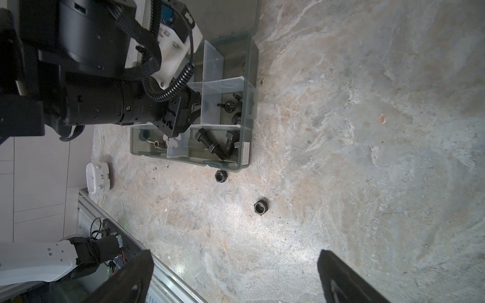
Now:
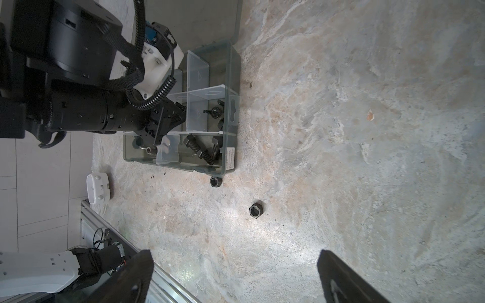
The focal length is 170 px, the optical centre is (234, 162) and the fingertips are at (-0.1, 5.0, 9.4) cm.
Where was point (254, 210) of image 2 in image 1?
[258, 207]
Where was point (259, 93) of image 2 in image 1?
[269, 90]
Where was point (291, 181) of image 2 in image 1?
[297, 180]
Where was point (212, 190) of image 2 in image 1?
[216, 185]
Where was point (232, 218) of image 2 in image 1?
[235, 213]
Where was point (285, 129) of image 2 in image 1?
[294, 128]
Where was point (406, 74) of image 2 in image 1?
[420, 79]
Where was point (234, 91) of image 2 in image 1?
[251, 84]
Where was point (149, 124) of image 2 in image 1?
[166, 114]
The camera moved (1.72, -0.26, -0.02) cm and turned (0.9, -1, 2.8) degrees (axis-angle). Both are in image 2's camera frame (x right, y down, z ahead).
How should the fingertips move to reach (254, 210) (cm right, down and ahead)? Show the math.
Same point in image 1: (258, 207)
Lens distortion: small
With the camera's turn undone = (258, 207) rotated by (-0.9, 1, -2.8) degrees = (263, 209)
Shift in x = 263 - 254 = 9 px, too small to triangulate
Depth ≈ 29.4 cm
Right of the camera ≈ 3.4 cm
Down from the camera ≈ 7.8 cm
Offset = (right, down, depth) - fingertips = (3.4, 7.8, 29.4) - (-0.1, 5.0, 9.4) = (3.5, 2.8, 20.0) cm
Between the fingers? no
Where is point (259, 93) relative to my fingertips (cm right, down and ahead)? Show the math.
Same point in image 1: (269, 90)
Lens distortion: small
With the camera's turn undone = (269, 90) rotated by (-0.9, 1, -2.8) degrees = (268, 91)
Shift in x = 268 - 259 = 9 px, too small to triangulate
Depth ≈ 28.4 cm
Right of the camera ≈ 4.1 cm
Down from the camera ≈ -10.9 cm
Offset = (right, down, depth) - fingertips = (4.1, -10.9, 28.4) - (-0.1, 5.0, 9.4) = (4.2, -15.9, 19.0) cm
Between the fingers? no
